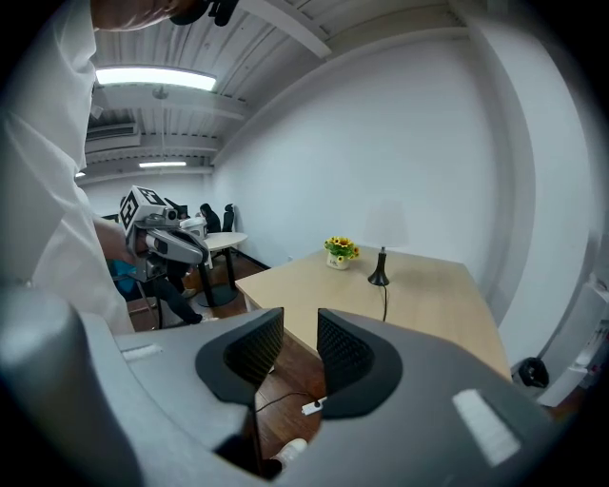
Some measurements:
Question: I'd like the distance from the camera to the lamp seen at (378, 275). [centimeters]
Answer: 58.0 cm

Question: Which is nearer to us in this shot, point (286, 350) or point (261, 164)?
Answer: point (286, 350)

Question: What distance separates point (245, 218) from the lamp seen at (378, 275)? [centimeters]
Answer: 248.0 cm

